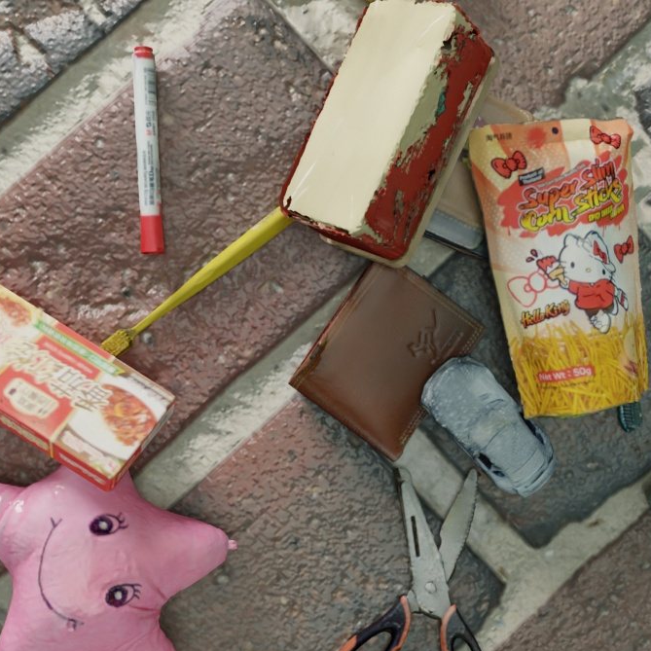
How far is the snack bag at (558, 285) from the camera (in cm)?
64.0
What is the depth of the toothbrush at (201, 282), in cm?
64.0
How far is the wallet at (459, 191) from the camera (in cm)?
65.6
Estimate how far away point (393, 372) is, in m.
0.64
